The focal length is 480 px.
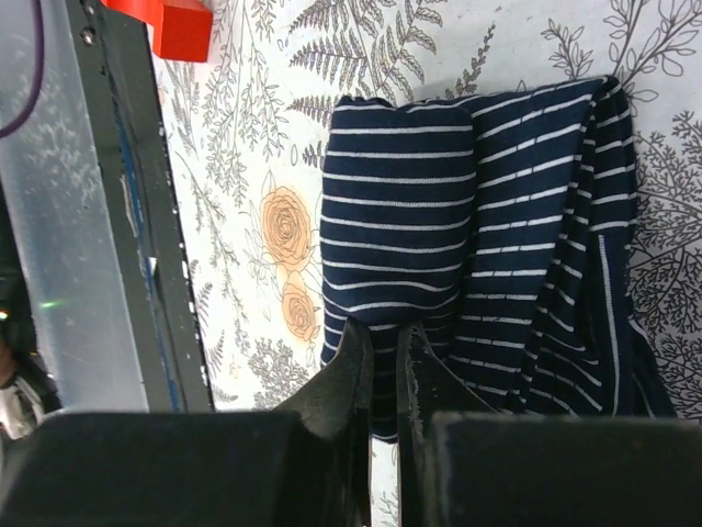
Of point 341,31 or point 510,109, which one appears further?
point 341,31

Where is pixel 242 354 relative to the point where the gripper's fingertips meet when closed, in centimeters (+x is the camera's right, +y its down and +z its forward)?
(-7.5, 3.4, 13.8)

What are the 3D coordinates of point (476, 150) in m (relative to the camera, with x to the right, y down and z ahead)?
(0.035, -0.031, 0.130)

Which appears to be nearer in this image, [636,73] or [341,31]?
[636,73]

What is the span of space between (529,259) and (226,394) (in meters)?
0.249

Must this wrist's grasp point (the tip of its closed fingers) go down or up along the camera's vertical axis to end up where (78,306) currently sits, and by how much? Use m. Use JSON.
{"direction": "down", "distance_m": 0.027}

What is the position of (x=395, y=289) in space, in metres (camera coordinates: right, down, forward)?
(0.013, 0.007, 0.133)

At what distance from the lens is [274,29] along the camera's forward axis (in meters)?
0.206

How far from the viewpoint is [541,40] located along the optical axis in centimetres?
12.4

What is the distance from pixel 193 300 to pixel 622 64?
11.15 inches

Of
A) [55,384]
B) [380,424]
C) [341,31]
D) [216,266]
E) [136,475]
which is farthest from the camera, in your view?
[55,384]

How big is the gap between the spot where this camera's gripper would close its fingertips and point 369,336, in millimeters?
26

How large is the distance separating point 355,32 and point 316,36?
0.023m

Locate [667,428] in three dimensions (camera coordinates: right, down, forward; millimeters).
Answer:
(22, 12, 31)

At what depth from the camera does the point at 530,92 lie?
11.9cm

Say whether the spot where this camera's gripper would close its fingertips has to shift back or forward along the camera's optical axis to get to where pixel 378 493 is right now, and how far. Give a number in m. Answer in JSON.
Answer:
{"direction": "forward", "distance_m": 0.067}

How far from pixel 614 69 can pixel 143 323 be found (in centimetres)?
37.5

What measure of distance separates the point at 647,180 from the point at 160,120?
0.282m

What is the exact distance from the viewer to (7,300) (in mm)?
871

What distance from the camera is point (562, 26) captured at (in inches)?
4.71

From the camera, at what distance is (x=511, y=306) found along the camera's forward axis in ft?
0.405

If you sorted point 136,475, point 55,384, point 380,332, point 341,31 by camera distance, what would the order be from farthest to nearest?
point 55,384, point 341,31, point 380,332, point 136,475

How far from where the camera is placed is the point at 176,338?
358 millimetres

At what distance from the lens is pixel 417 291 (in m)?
0.132

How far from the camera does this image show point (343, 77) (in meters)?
0.182

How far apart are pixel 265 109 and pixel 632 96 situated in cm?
15.8

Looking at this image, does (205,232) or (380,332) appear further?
(205,232)
